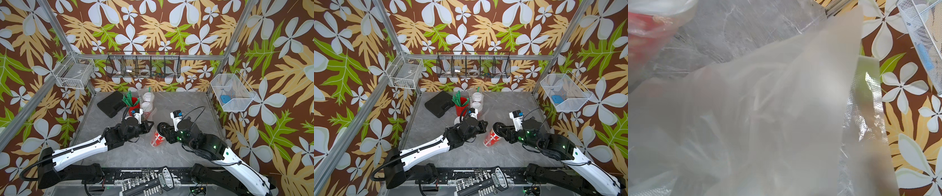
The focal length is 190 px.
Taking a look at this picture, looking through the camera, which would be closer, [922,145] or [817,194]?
[817,194]

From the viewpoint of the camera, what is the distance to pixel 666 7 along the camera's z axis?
16.2 cm

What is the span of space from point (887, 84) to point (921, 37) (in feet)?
0.578

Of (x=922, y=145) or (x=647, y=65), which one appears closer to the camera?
(x=647, y=65)

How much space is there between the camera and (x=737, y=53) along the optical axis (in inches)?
16.02

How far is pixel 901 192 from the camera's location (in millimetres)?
538

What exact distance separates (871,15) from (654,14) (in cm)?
68.0

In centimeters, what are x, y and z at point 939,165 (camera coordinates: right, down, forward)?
(43.8, 17.9, 46.3)

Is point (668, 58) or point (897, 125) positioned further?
point (897, 125)

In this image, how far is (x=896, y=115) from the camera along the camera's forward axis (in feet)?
1.850

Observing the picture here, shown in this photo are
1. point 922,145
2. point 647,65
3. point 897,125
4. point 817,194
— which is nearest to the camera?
point 817,194

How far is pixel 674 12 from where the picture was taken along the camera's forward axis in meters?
0.171

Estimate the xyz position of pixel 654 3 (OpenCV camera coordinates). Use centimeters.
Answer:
(-9.1, -6.3, 15.5)

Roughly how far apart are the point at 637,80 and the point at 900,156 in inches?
25.52

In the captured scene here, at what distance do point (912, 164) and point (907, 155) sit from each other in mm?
27

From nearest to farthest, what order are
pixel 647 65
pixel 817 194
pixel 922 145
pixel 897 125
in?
pixel 817 194, pixel 647 65, pixel 922 145, pixel 897 125

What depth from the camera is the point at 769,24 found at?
49.8 centimetres

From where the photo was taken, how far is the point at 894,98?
57.1 cm

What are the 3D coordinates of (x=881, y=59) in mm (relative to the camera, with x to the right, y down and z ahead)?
(339, -126, 613)

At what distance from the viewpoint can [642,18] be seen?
16.1cm

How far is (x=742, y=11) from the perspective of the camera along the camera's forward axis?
451 mm

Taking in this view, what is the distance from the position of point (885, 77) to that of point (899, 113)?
4.82 inches

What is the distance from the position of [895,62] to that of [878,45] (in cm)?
9.1
